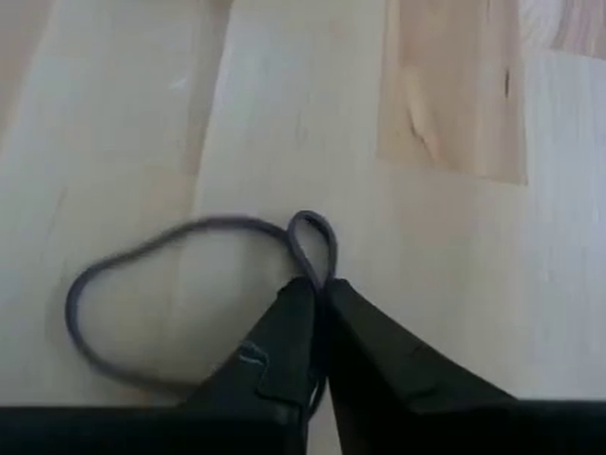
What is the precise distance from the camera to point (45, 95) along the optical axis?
109mm

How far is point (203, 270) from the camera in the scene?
0.104 m

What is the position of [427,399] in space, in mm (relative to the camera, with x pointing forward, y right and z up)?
(60, 15, -21)

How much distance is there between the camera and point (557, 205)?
0.127m

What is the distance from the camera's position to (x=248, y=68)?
121 millimetres

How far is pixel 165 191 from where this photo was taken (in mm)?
108

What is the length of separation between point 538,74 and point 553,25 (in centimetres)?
2.0

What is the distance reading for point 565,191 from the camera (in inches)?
5.08

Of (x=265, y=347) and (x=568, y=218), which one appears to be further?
(x=568, y=218)

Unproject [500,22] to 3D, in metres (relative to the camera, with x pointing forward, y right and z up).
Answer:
(0.142, 0.057, 0.060)

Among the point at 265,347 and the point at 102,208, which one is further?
the point at 102,208

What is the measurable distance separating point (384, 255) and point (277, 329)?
4.3 cm

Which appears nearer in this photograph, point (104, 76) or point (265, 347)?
point (265, 347)

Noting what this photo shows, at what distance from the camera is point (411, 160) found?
0.123m

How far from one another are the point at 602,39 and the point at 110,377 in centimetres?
16.4

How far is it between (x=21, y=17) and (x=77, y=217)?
5.4 cm

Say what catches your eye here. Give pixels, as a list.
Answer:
- grey rubber band (163, 236)

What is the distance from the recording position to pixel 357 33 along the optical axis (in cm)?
13.1
